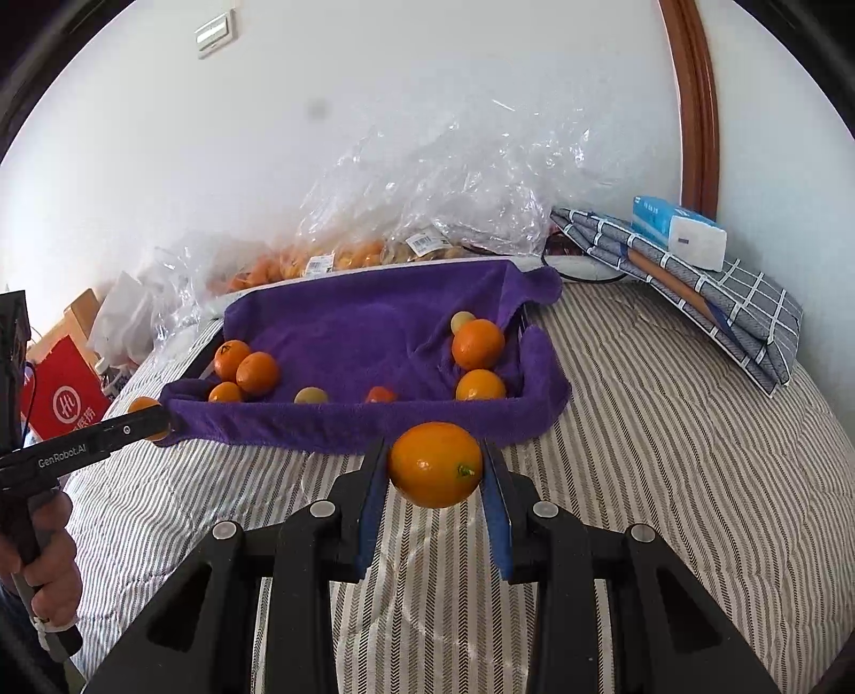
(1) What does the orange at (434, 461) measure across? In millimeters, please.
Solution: About 32 millimeters.
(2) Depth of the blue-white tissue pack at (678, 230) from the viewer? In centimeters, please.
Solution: About 27.7 centimeters.
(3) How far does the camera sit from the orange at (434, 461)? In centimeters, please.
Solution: About 10.1 centimeters.
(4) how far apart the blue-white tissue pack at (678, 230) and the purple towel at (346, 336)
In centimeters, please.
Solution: About 39.1 centimeters.
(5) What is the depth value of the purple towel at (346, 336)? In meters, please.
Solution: About 0.321 meters.
